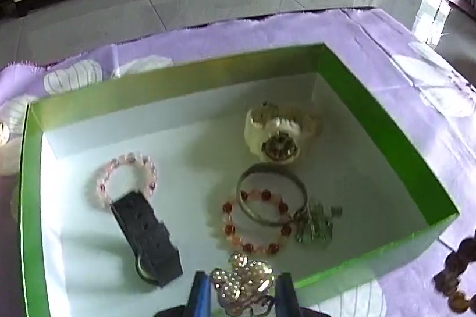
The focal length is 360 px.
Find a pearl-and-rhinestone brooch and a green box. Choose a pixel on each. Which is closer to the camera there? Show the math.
Pearl-and-rhinestone brooch: pixel (242, 285), depth ≈ 11.9 cm
Green box: pixel (379, 126), depth ≈ 27.5 cm
Depths: 11.9 < 27.5
Closer: pearl-and-rhinestone brooch
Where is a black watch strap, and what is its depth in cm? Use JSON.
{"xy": [146, 238], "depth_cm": 21.0}
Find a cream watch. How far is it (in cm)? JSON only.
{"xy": [280, 131], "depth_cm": 28.9}
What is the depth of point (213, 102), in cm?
33.1
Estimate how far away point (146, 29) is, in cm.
126.8
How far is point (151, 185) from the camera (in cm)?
29.7
